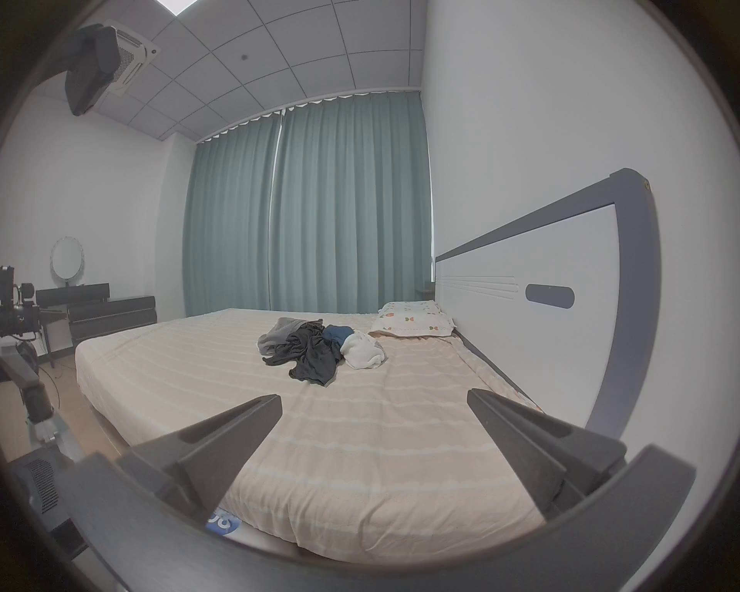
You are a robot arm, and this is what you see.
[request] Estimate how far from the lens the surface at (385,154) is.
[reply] 177.5 centimetres
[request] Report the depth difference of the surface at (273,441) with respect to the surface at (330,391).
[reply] -19.3 centimetres
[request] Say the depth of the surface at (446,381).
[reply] 53.0 centimetres
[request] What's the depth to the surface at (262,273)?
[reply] 204.6 centimetres
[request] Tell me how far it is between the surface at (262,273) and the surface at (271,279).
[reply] 14.0 centimetres
